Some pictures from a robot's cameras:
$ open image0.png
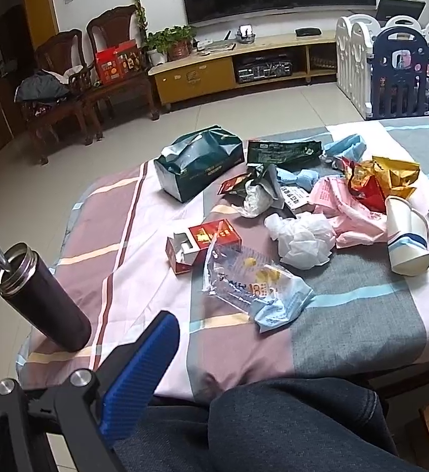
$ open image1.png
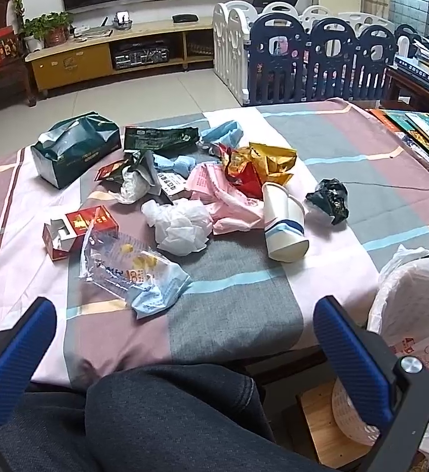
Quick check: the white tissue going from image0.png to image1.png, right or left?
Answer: Left
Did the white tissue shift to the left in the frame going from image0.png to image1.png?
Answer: Yes
